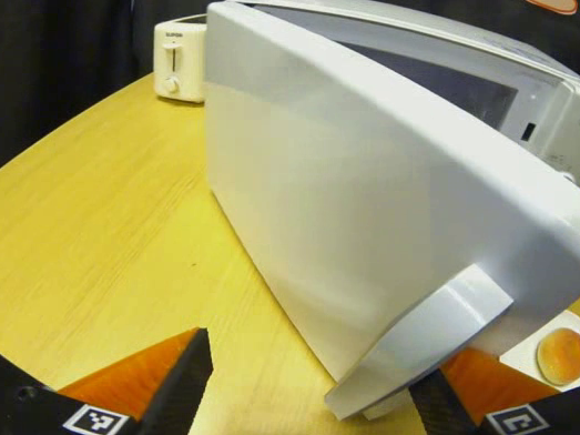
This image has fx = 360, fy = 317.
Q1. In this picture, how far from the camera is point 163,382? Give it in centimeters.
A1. Its depth is about 10.5 cm.

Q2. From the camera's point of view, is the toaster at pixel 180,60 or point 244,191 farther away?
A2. The toaster at pixel 180,60 is farther.

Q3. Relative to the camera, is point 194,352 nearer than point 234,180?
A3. Yep.

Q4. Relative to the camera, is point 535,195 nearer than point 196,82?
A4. Yep.

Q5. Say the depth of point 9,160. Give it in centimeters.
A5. Estimated at 57.1 cm.

